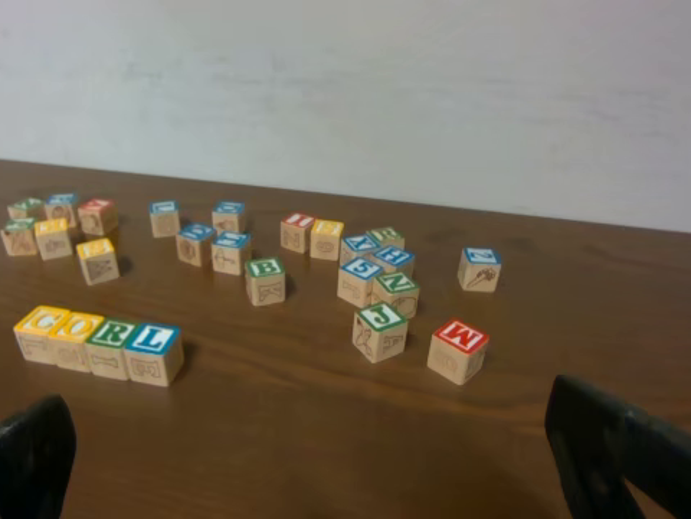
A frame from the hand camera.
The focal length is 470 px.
(1) Would a gripper entering from the right border of the photo reach the yellow block seen at (45, 319) sooner than one entering from the left border?
Solution: No.
(2) Which way should I push the wooden block seen at (457, 340) to get it farther from the yellow block seen at (45, 319): right or left, from the camera's view?
Solution: Right.
